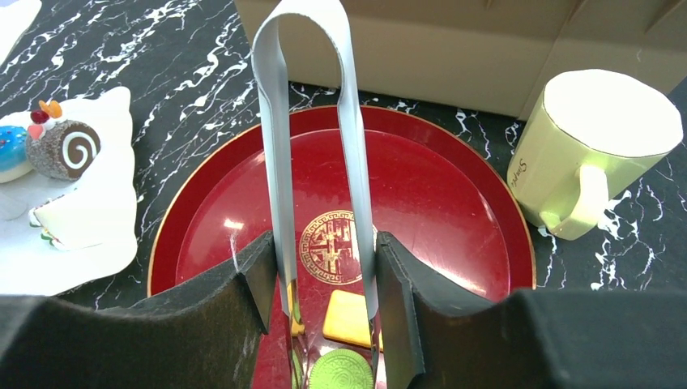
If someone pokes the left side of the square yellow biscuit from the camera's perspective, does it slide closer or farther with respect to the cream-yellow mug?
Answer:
closer
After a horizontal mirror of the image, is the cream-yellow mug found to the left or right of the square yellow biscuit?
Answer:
left
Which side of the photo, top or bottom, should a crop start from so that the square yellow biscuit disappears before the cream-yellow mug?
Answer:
bottom
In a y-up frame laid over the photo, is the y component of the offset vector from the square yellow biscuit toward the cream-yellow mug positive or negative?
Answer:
positive
